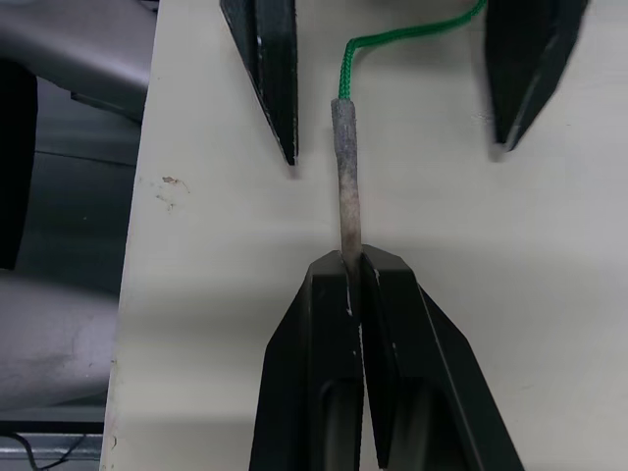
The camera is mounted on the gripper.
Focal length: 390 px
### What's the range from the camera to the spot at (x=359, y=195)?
The spot at (x=359, y=195) has a depth from the camera of 4.1 in.

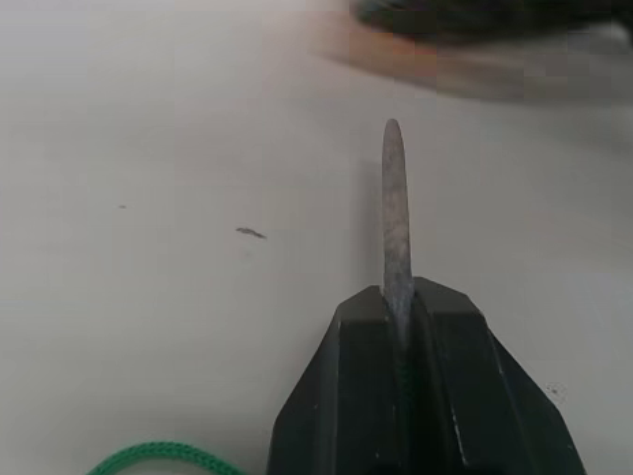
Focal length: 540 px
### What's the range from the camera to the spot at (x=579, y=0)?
The spot at (x=579, y=0) has a depth from the camera of 4.4 in.

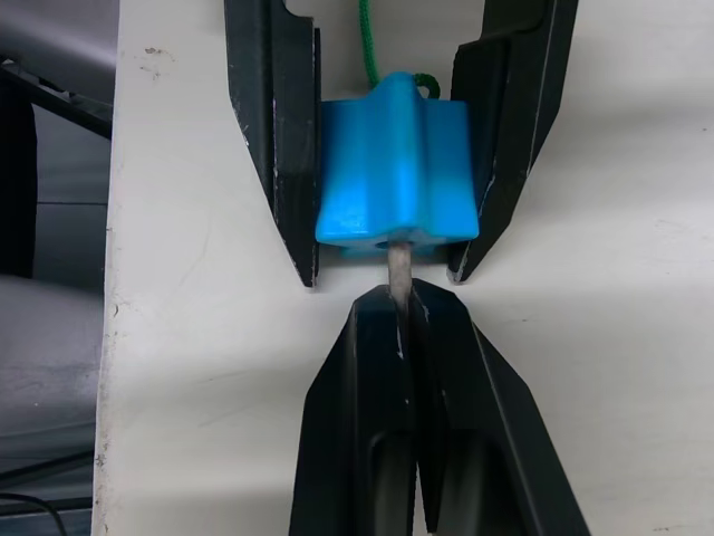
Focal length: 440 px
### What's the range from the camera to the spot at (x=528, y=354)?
The spot at (x=528, y=354) has a depth from the camera of 3.8 in.

